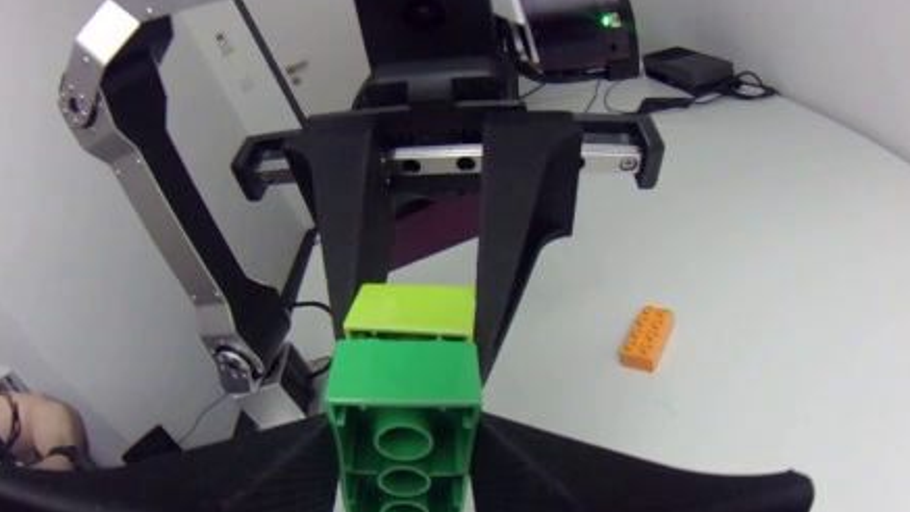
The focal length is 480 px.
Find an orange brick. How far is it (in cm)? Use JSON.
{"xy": [646, 338], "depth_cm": 39.7}
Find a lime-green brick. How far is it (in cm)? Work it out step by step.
Position in the image: (407, 315)
Endpoints: (351, 308), (471, 313)
Size in the image = √((471 − 351)² + (313 − 308)²) = 120 px
True size ≈ 3.1 cm
Depth = focal length × true size ÷ size in the image = 480 × 3.1 ÷ 120 = 12.4 cm
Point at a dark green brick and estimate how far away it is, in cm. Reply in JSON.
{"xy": [402, 446], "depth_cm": 11.0}
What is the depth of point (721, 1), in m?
0.674
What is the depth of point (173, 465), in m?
0.061
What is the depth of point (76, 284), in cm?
129.7
